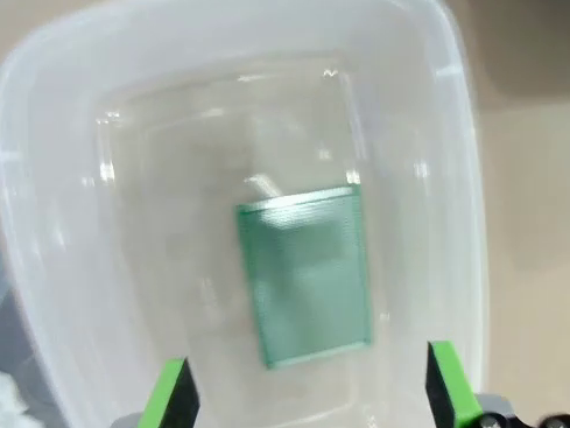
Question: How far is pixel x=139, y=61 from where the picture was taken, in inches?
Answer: 9.5

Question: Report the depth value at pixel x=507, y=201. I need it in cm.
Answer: 30.4

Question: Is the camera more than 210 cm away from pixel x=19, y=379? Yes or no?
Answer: No

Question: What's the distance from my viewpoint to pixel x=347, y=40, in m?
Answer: 0.265

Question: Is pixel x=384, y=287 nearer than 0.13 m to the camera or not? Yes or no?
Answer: No

